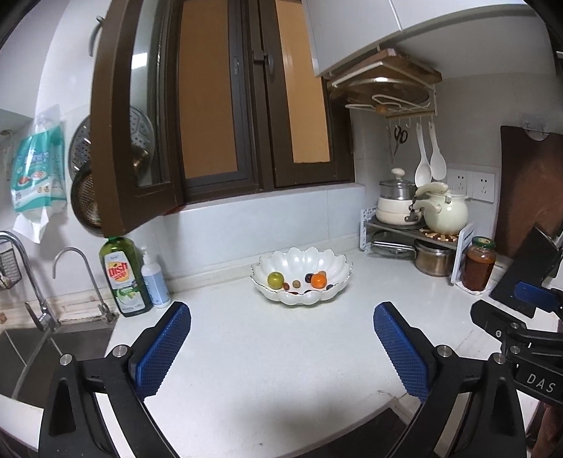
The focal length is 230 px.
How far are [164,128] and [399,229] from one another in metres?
0.771

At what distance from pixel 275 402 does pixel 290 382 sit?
1.88 inches

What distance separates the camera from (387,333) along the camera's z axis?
0.092 meters

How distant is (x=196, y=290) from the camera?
66.1 centimetres

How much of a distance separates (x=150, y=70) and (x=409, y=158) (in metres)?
0.886

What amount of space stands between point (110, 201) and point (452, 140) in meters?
0.951

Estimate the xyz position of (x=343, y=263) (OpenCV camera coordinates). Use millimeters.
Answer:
(181, 99, 641)

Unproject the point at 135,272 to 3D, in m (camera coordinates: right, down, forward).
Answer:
(-0.396, 0.114, 0.514)

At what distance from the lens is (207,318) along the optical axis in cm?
51.8

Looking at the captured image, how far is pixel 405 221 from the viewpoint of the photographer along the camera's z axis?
666 mm

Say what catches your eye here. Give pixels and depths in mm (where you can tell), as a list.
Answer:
- pump bottle (155, 280): 540 mm
- jar (478, 263)
- white scalloped bowl (303, 280): 662 mm
- green apple (275, 279): 609 mm
- open cabinet door (125, 136): 333 mm
- pot rack (413, 233): 622 mm

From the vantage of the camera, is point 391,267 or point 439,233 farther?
point 391,267

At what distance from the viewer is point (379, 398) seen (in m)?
0.260

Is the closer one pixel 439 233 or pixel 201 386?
pixel 201 386

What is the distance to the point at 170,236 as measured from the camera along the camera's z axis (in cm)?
62.7

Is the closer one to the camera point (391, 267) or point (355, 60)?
point (355, 60)

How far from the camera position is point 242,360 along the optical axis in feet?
1.250

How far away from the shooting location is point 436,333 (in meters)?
0.365
